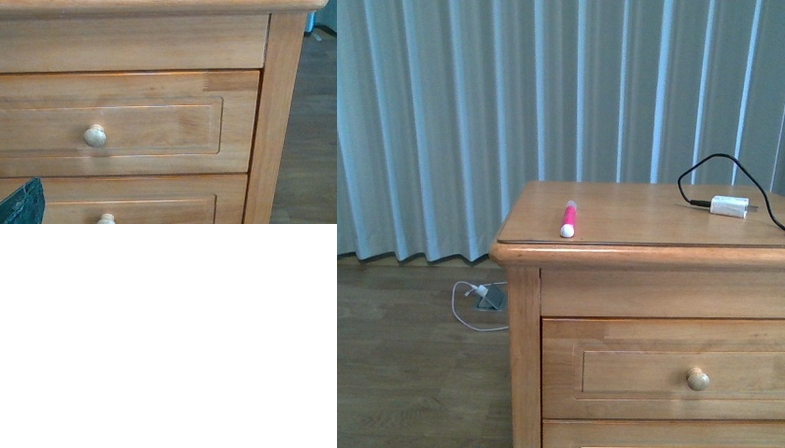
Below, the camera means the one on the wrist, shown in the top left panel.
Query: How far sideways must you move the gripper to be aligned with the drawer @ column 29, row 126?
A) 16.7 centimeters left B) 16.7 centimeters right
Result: A) 16.7 centimeters left
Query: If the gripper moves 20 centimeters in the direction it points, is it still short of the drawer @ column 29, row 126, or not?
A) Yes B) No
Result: A) Yes
